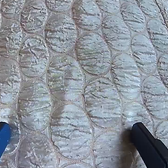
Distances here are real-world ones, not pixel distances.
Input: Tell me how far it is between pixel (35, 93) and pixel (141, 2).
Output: 17.2 centimeters
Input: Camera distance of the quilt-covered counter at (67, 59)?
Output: 13.5 centimeters
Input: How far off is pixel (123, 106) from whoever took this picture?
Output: 11.9 centimeters
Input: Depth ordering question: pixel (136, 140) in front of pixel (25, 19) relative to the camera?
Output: yes
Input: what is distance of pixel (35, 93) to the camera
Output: 11.9 centimeters
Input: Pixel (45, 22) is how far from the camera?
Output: 13.8 centimeters
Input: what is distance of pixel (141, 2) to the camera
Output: 15.7 centimeters
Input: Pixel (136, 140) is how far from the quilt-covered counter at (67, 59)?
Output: 9.5 centimeters
